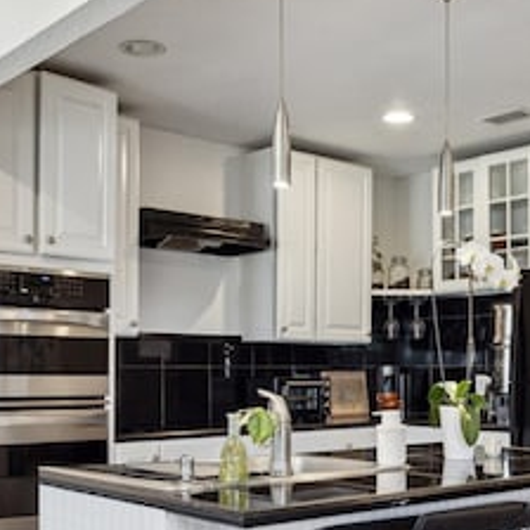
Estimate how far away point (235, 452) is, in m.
2.502
